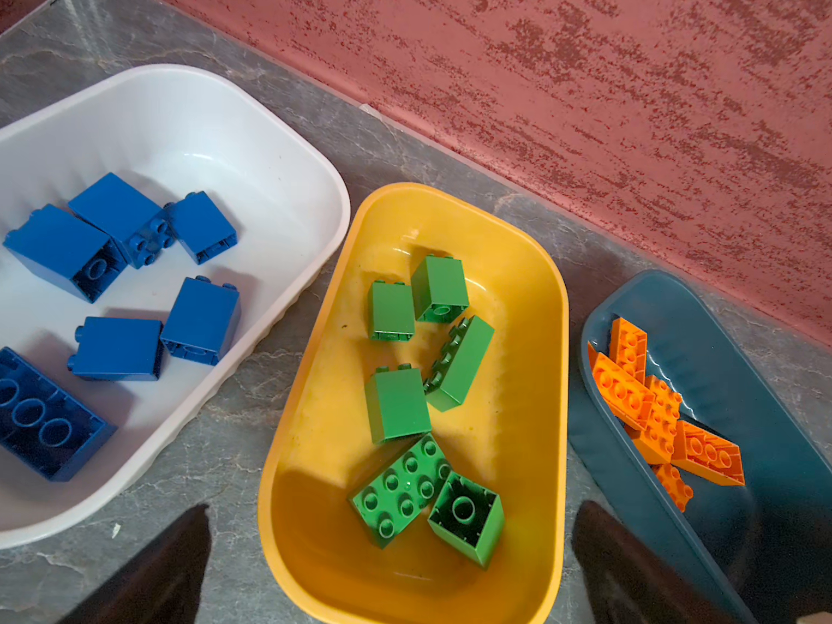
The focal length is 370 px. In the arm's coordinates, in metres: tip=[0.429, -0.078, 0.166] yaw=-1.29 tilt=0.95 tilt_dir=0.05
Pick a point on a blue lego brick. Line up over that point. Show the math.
Blue lego brick: pixel (9, 400)
Where the gripper would land: (312, 514)
Offset right in the image ≈ -0.161 m
Offset up in the image ≈ 0.052 m
Image right, in the arm's axes = (cos(yaw), sin(yaw)) = (cos(-1.29), sin(-1.29)) = (0.277, -0.961)
Image up, in the arm's axes = (-sin(yaw), cos(yaw)) = (0.961, 0.277)
Move = offset right · image right + offset up · image up = -0.161 · (0.277, -0.961) + 0.052 · (0.961, 0.277) = (0.005, 0.169) m
Target = tip + move = (0.429, -0.078) + (0.005, 0.169) = (0.434, 0.091) m
Length of the move = √(0.005² + 0.169²) = 0.169 m
Lined up already (within 0.02 m)? 0.169 ≥ 0.02, so no
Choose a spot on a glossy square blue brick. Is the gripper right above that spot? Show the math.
Glossy square blue brick: pixel (121, 349)
Where the gripper would land: (312, 514)
Offset right in the image ≈ -0.117 m
Offset up in the image ≈ 0.081 m
Image right, in the arm's axes = (cos(yaw), sin(yaw)) = (cos(-1.29), sin(-1.29)) = (0.277, -0.961)
Image up, in the arm's axes = (-sin(yaw), cos(yaw)) = (0.961, 0.277)
Move = offset right · image right + offset up · image up = -0.117 · (0.277, -0.961) + 0.081 · (0.961, 0.277) = (0.045, 0.135) m
Target = tip + move = (0.429, -0.078) + (0.045, 0.135) = (0.474, 0.057) m
Length of the move = √(0.045² + 0.135²) = 0.142 m
Lined up (within 0.02 m)? 0.142 ≥ 0.02, so no
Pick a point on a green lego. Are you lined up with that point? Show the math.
Green lego: pixel (456, 367)
Where the gripper would land: (312, 514)
Offset right in the image ≈ 0.087 m
Offset up in the image ≈ 0.083 m
Image right, in the arm's axes = (cos(yaw), sin(yaw)) = (cos(-1.29), sin(-1.29)) = (0.277, -0.961)
Image up, in the arm's axes = (-sin(yaw), cos(yaw)) = (0.961, 0.277)
Move = offset right · image right + offset up · image up = 0.087 · (0.277, -0.961) + 0.083 · (0.961, 0.277) = (0.104, -0.061) m
Target = tip + move = (0.429, -0.078) + (0.104, -0.061) = (0.533, -0.139) m
Length of the move = √(0.104² + (-0.061)²) = 0.121 m
Lined up (within 0.02 m)? 0.121 ≥ 0.02, so no
